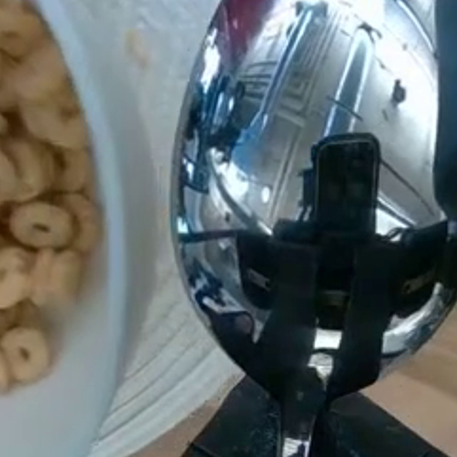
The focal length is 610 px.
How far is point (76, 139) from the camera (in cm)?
15.0
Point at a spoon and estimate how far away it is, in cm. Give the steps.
Pixel: (336, 143)
Edges: (192, 300), (456, 300)
Span in pixels = 456 - 192 = 264 px
Actual span ~ 4.0 cm
Distance from the camera = focal length * actual span / span in pixels = 610 * 4.0 / 264 = 9.2 cm
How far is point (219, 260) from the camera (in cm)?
9.3
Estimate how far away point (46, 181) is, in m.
0.152
